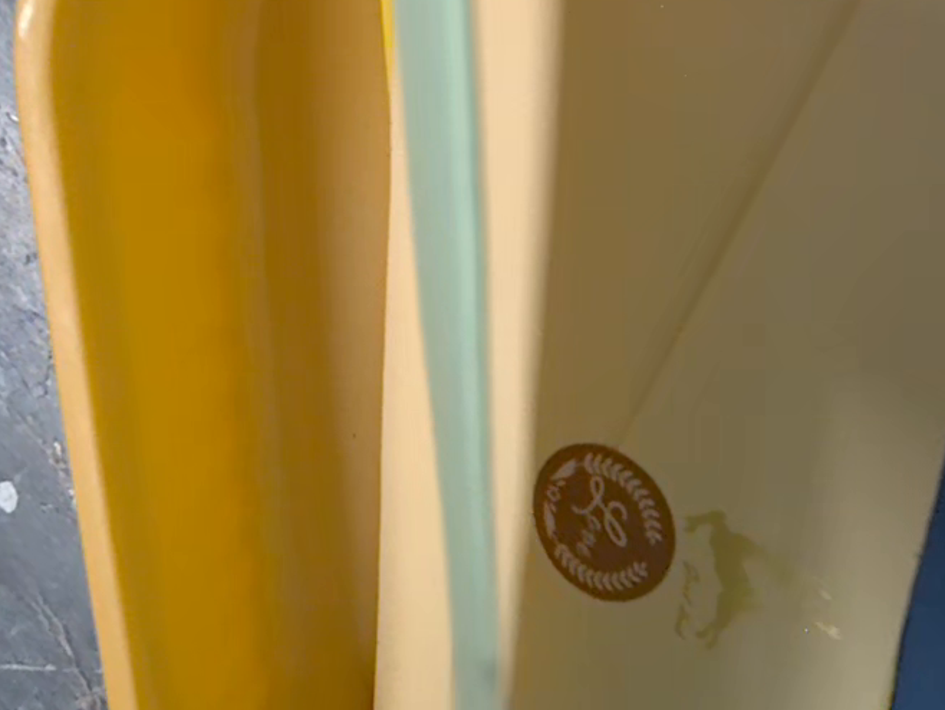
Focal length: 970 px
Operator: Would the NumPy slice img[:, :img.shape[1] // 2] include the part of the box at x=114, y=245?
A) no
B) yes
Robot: B
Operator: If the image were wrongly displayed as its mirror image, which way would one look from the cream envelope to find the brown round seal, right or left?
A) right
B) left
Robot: A
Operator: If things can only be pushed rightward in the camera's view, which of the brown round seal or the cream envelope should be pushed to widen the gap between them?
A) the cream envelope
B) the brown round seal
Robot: A
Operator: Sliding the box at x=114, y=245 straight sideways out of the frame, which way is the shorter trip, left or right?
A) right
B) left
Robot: B
